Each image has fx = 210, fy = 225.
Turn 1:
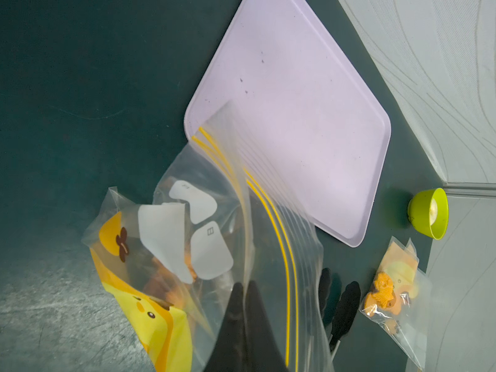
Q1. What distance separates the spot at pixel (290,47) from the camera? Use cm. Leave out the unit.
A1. 30.4

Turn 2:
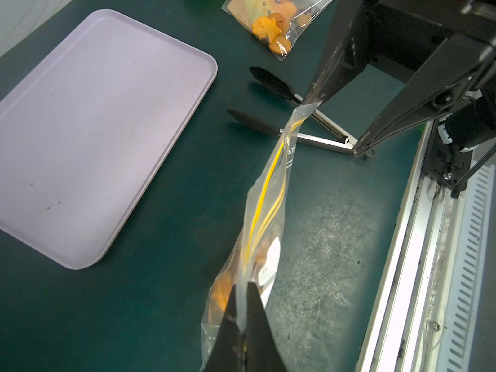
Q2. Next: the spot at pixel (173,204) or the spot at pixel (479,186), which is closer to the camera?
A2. spot at pixel (173,204)

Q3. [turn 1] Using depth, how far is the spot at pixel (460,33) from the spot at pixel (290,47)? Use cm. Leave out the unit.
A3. 29.2

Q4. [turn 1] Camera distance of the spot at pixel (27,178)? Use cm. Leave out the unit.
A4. 16.4

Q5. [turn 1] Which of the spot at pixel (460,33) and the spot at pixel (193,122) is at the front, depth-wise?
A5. spot at pixel (193,122)

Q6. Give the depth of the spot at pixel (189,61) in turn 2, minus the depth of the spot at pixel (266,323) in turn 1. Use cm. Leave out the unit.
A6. 30.5

